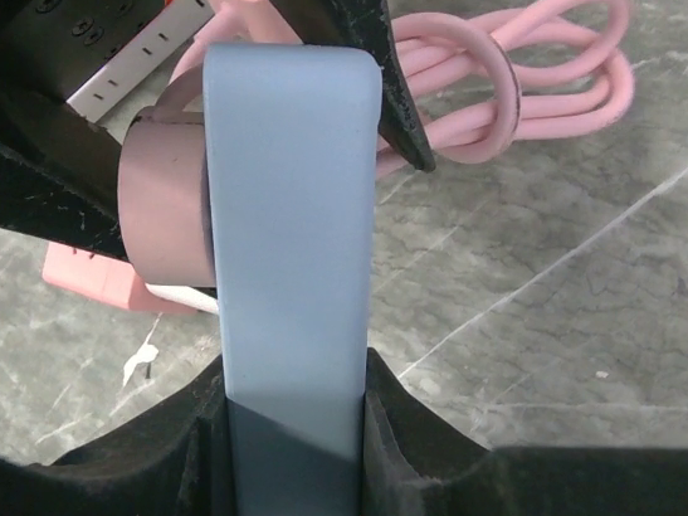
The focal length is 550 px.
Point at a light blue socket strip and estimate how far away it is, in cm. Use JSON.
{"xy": [291, 95], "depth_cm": 8.3}
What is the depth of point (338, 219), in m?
0.091
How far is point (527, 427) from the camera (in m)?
0.240
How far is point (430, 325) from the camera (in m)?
0.260
